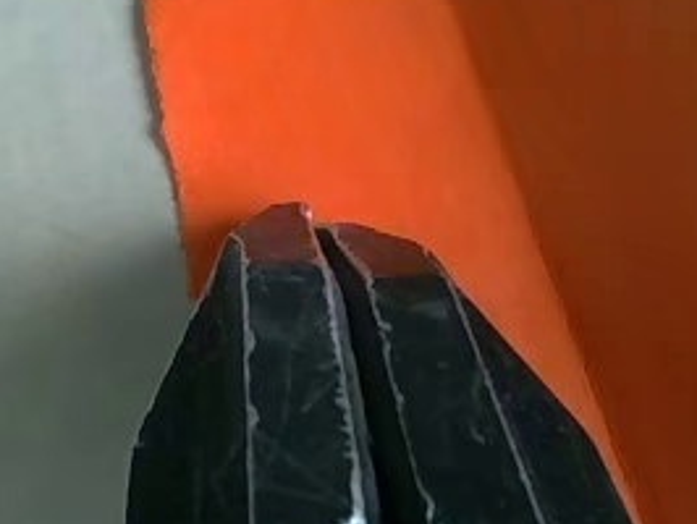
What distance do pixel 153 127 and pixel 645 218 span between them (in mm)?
52

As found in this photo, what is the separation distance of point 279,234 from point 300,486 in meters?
0.034

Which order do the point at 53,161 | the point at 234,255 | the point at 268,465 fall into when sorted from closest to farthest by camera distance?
1. the point at 268,465
2. the point at 234,255
3. the point at 53,161

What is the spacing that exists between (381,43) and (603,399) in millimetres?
47

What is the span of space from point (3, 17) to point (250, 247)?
47 mm

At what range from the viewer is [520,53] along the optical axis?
0.119 meters

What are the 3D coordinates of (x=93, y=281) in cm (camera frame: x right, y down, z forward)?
(-2.6, 0.2, 10.3)

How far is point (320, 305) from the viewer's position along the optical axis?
0.076 metres

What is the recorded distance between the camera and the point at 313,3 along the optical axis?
12.2 cm

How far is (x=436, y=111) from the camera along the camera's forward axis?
12.0 centimetres

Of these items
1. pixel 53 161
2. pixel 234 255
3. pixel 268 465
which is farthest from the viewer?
pixel 53 161

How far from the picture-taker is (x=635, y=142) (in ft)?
0.354

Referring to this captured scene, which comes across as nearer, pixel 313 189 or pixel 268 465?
pixel 268 465

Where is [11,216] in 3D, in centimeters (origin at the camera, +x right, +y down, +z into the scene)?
(-3.5, -0.5, 10.3)

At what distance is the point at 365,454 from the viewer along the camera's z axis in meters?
0.066

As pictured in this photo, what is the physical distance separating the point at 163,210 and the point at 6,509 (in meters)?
0.033

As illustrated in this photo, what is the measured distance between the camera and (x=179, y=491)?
0.064 m

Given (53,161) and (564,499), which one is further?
(53,161)

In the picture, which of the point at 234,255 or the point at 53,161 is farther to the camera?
the point at 53,161

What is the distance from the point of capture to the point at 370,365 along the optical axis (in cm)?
7.4

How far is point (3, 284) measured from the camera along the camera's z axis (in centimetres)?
10.1

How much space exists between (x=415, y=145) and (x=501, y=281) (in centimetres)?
1.8

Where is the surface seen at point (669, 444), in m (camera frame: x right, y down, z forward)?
(0.030, 0.017, 0.104)
